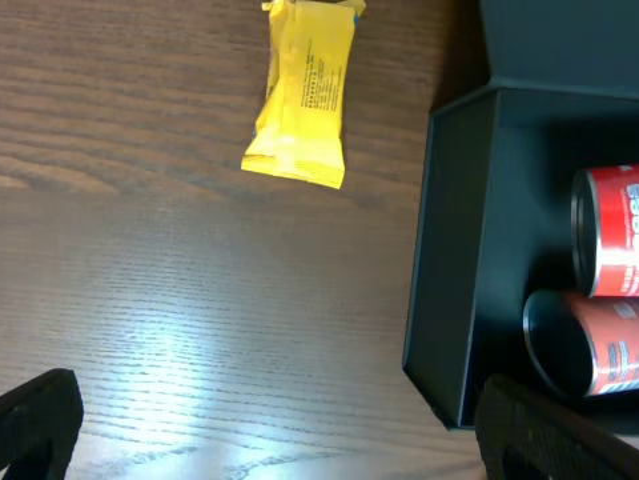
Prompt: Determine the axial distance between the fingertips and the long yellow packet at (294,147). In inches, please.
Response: 7.7 inches or so.

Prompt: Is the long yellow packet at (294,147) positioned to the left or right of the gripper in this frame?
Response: Easy: right.

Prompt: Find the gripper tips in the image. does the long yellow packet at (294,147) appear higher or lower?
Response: In the image, the long yellow packet at (294,147) appears higher than the gripper tips.

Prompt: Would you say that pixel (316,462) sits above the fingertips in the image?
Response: No.

